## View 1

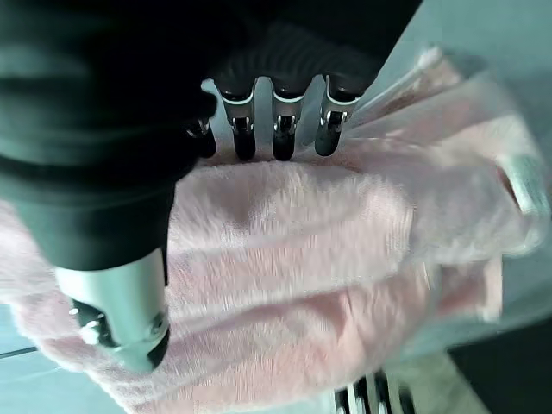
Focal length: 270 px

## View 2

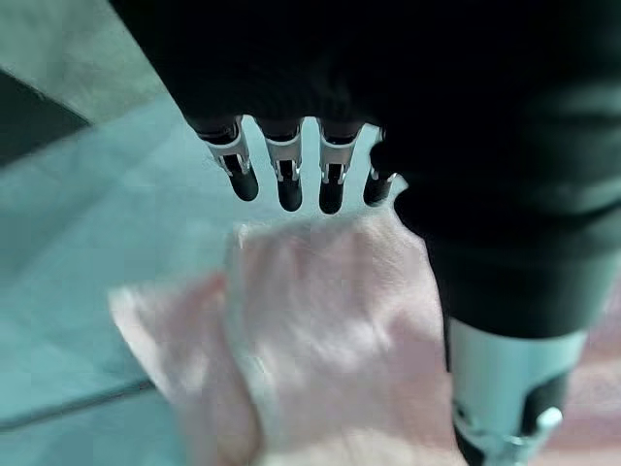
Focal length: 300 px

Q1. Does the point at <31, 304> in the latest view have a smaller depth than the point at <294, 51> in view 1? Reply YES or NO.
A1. NO

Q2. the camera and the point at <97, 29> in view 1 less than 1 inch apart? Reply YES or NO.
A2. NO

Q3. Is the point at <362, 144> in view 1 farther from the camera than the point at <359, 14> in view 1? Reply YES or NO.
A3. YES

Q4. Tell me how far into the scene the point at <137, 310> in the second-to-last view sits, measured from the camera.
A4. 2.8 inches

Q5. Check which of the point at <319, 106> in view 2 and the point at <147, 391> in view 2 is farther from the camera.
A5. the point at <147, 391> in view 2

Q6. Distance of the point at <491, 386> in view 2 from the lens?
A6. 2.6 inches

